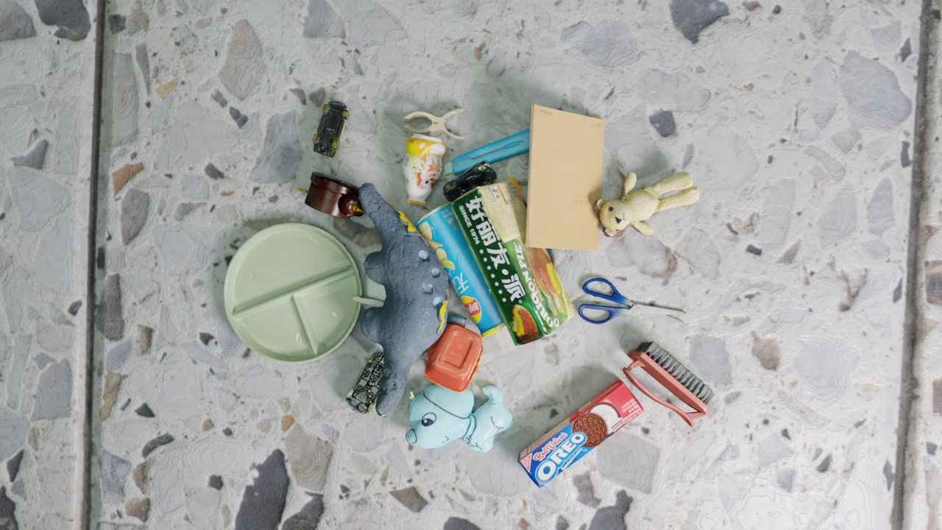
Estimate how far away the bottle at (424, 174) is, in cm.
106.9
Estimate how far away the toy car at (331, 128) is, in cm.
109.1
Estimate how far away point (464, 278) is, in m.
1.025
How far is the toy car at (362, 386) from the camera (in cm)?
109.5
